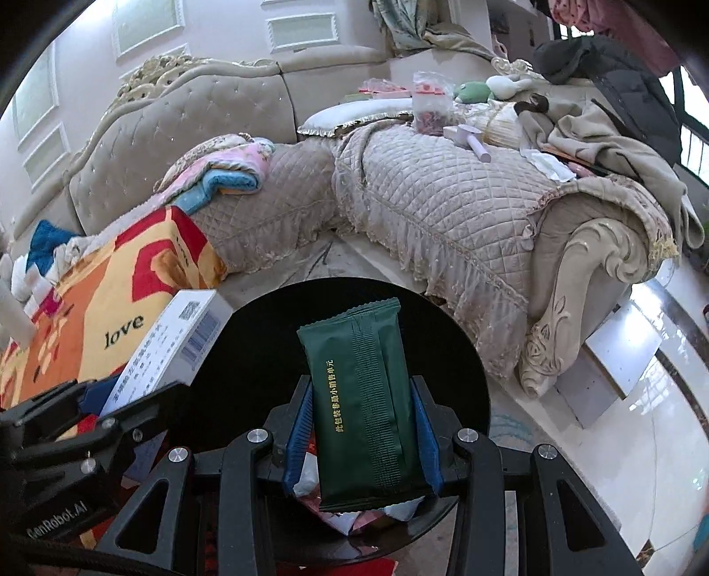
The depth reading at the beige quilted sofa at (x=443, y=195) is 57.6 centimeters.
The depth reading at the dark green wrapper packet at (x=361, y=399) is 10.5 centimeters.
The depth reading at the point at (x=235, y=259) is 100.4 centimeters.
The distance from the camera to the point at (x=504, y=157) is 57.6 centimeters.
